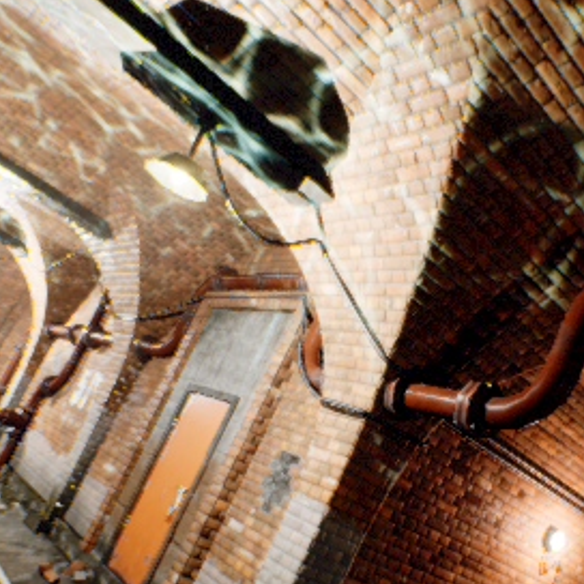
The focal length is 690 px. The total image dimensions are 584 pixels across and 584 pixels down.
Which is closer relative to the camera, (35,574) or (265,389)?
(265,389)

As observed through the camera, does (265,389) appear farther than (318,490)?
Yes

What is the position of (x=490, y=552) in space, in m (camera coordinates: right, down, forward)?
(1.88, 2.46, 6.03)

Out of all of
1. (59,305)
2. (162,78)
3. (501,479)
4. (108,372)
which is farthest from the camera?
(59,305)

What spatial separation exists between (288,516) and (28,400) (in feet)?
28.5

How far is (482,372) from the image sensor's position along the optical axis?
517 centimetres

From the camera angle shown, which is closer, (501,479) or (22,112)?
(501,479)

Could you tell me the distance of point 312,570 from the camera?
188 inches

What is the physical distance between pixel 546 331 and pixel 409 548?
2148mm

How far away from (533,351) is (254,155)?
2.52 meters

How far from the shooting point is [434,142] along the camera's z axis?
13.8 ft

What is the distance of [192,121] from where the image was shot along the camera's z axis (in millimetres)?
5223

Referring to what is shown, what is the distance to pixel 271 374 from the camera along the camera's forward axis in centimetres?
653

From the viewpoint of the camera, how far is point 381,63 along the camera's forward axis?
4220 mm

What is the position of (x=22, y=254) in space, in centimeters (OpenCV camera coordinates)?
(-510, -58, 1426)

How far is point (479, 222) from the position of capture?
4437 mm

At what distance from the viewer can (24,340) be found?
15343 mm

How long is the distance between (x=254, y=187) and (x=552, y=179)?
107 inches

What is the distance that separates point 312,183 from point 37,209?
8.24 metres

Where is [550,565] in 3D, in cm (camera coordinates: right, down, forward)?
(268, 282, 651)

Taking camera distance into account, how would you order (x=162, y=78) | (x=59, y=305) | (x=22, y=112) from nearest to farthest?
(x=162, y=78)
(x=22, y=112)
(x=59, y=305)

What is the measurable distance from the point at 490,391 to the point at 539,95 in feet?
5.73

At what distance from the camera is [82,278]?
1350 centimetres
